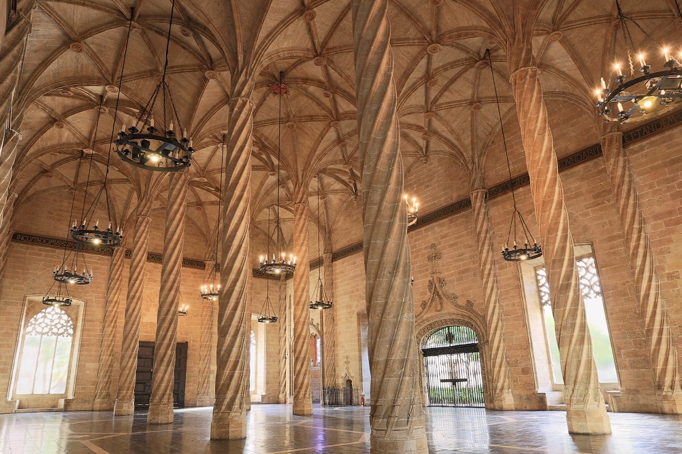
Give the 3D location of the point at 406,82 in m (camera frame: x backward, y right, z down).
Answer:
(-15.23, 2.19, -4.87)

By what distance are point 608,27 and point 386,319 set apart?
12.5 metres

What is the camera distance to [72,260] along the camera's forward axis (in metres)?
21.3

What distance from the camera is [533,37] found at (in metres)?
12.8

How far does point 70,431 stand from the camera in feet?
34.4

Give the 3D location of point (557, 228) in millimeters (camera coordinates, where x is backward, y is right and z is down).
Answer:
(-9268, 4428, 34)

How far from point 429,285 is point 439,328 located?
71.5 inches

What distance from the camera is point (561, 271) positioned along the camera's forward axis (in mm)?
9008

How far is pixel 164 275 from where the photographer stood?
1404cm

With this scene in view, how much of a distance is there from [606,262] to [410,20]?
30.4 ft

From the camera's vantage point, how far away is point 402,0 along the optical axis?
41.5 feet

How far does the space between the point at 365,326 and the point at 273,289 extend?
27.6 feet

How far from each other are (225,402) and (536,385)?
34.4ft

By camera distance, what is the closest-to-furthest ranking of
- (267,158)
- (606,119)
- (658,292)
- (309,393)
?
1. (606,119)
2. (658,292)
3. (309,393)
4. (267,158)

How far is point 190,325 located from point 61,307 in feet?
19.7

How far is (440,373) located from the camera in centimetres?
1875

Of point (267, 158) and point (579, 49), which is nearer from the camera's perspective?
point (579, 49)

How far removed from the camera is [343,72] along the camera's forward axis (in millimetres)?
14649

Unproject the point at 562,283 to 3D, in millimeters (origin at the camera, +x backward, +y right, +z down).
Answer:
(-8924, 4367, 1106)

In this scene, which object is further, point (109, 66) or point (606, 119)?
point (109, 66)

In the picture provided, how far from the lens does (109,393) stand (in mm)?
19984

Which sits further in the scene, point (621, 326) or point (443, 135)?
point (443, 135)

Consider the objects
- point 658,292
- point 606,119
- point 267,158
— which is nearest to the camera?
point 606,119
